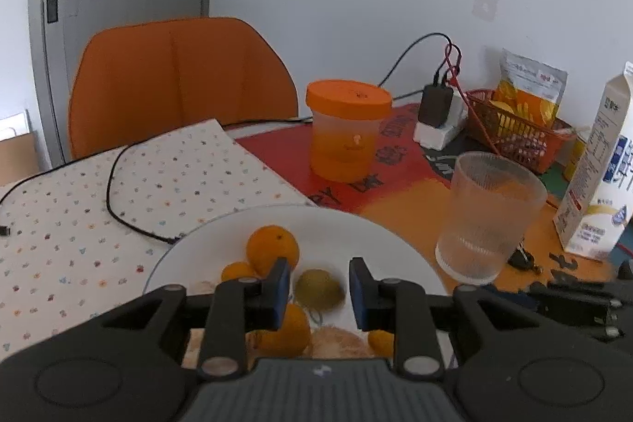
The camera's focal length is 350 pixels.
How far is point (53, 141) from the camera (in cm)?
118.4
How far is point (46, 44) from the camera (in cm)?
98.8
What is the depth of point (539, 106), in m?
0.530
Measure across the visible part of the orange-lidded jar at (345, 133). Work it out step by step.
Real span ~ 12.2 cm
Opposite edges: (342, 182), (350, 80)
Apparent span = sqrt((350 - 342)**2 + (182 - 80)**2) = 102 px
